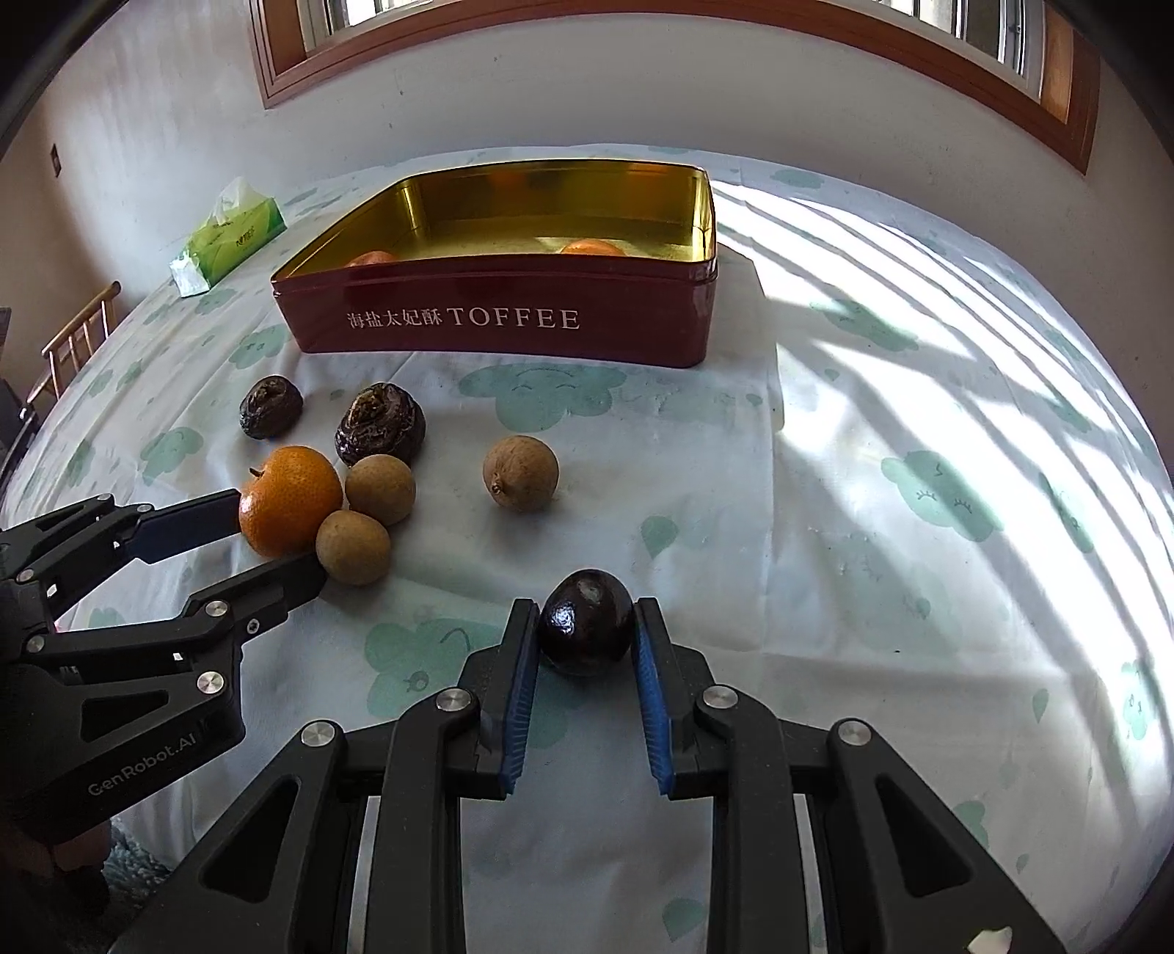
Prompt: Depth estimate for the small dark round fruit located at (588, 614), please. Measure in centimeters. Use a full sentence.
Response: The camera depth at the small dark round fruit located at (588, 614) is 10.8 centimeters.

Prompt: How wide must the gripper open to fit around the small dark round fruit located at (588, 614)? Measure in centimeters. Use a full sentence.
Response: Width-wise, the small dark round fruit located at (588, 614) comes in at 2.7 centimeters.

